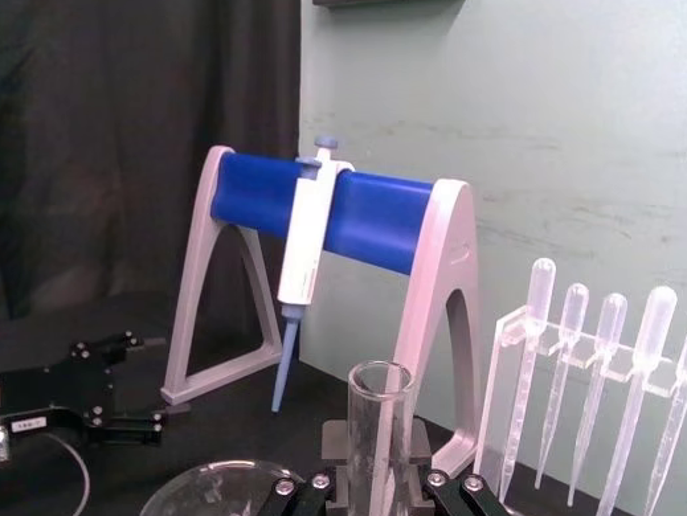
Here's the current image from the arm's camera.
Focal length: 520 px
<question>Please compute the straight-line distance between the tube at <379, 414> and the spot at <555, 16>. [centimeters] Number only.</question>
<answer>69.5</answer>
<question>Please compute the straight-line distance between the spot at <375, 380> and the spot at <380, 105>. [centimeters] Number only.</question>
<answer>77.7</answer>
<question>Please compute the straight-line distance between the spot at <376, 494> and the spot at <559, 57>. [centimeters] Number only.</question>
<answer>68.9</answer>
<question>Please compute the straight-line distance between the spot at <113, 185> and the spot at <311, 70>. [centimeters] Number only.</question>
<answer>39.6</answer>
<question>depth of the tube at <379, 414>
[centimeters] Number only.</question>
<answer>13.7</answer>
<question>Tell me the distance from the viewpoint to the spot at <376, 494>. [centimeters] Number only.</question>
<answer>14.0</answer>
